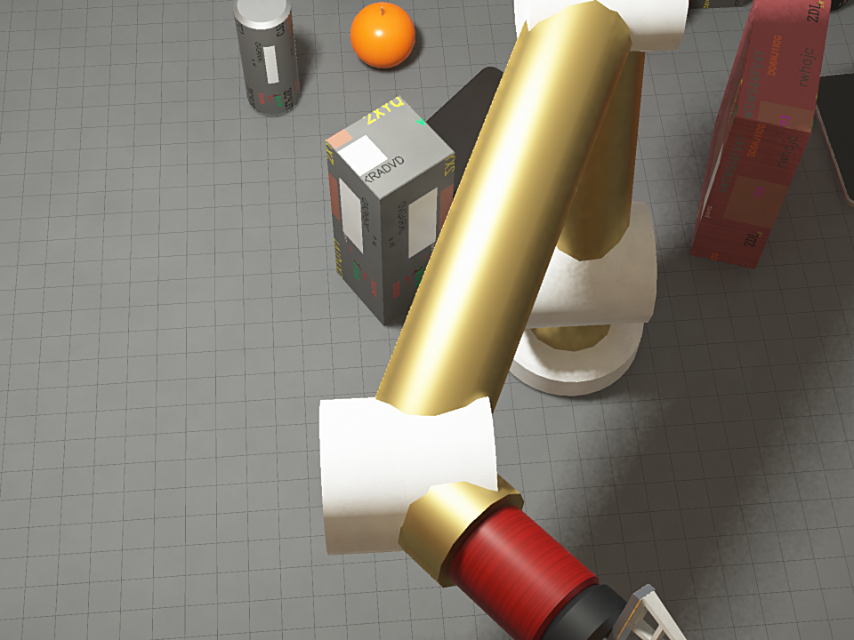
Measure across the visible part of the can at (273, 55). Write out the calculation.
Real size: about 5.2 cm
Edges: (241, 59), (296, 53)
Size in the image = sqrt((296 - 241)^2 + (59 - 53)^2) = 55 px
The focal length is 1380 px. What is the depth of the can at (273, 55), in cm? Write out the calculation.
Distance = focal length * real size / size in the image = 1380 * 5.2 / 55 = 130.5 cm
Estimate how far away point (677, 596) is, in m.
1.135
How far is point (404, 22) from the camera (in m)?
1.366
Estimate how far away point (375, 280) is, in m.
1.202
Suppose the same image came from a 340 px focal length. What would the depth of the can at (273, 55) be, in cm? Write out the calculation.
Distance = focal length * real size / size in the image = 340 * 5.2 / 55 = 32.1 cm
